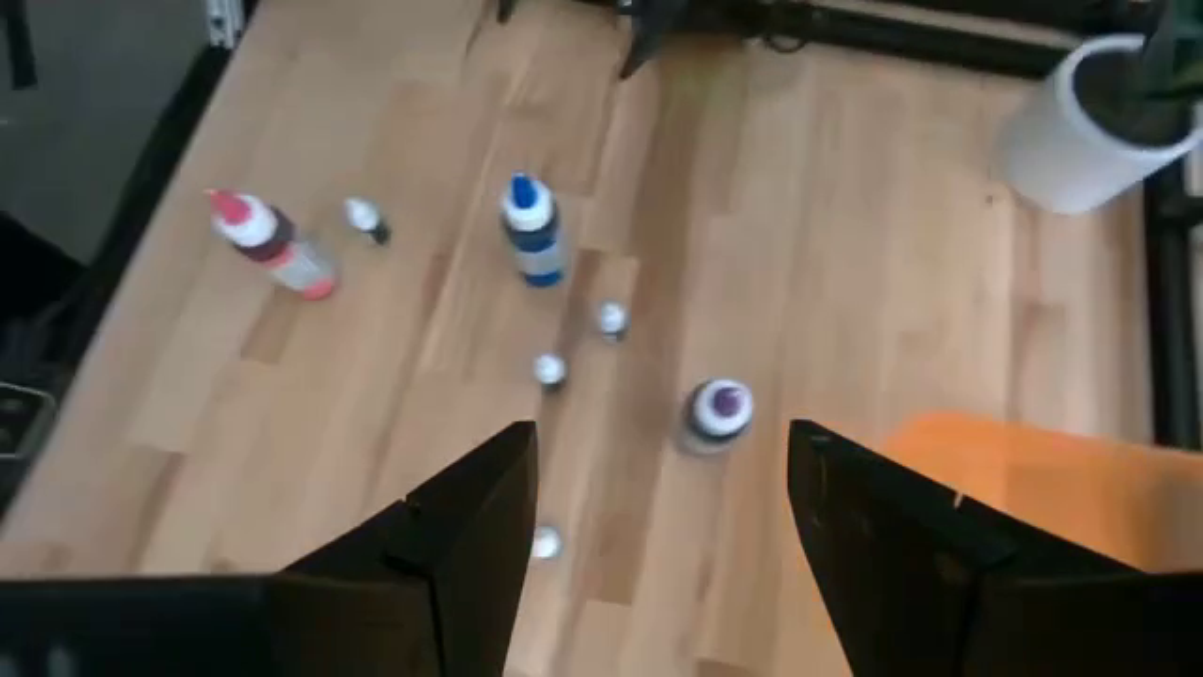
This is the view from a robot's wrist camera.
After turning the printed photo 180 degrees, which side of the blue-capped bottle located at <529, 204> is the red-capped bottle located at <252, 224> on, right or left?
(a) right
(b) left
Answer: (a) right
Does hugging the right side of the frame give more or less clearance from the red-capped bottle located at <252, 224> than hugging the left side?
(a) less
(b) more
Answer: (b) more
